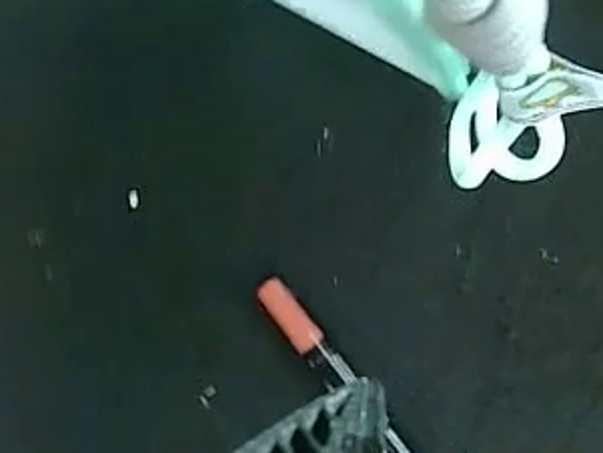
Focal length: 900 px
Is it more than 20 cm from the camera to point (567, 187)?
Yes.
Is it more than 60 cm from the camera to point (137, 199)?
No.
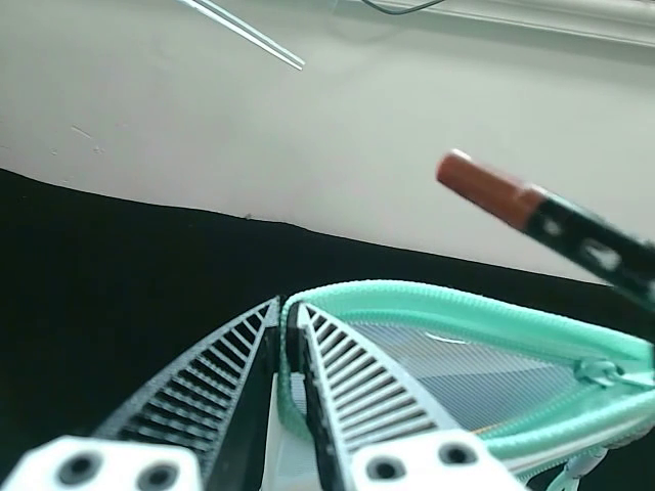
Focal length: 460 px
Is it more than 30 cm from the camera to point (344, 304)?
No.
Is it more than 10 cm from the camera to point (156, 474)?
No.
